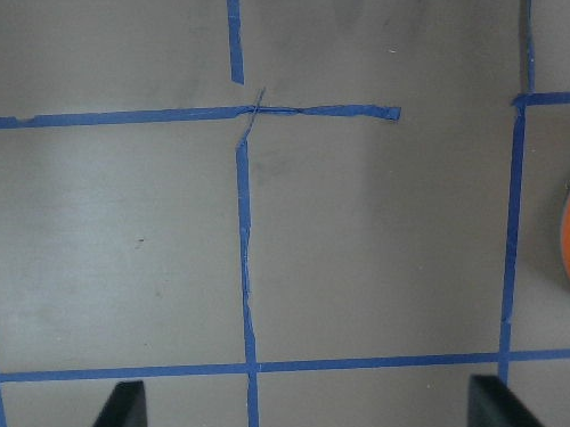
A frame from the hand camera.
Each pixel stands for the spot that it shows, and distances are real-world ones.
distance from the spot at pixel column 244, row 55 to the spot at pixel column 155, row 224 is roughly 165 mm
The camera sees the spot at pixel column 230, row 364 at a depth of 499 mm.
The distance from the camera to the spot at pixel column 155, row 224 is 464 mm.
From the lens, the spot at pixel column 568, row 288 is about 495 mm away.
Measured from the camera, the spot at pixel column 26, row 336 is 484 mm away.
Comparing how far the spot at pixel column 276, row 403 and the spot at pixel column 244, row 55 are from the camera, the farther is the spot at pixel column 276, row 403.
By my estimate, the spot at pixel column 439, row 196 is 469 mm from the camera.
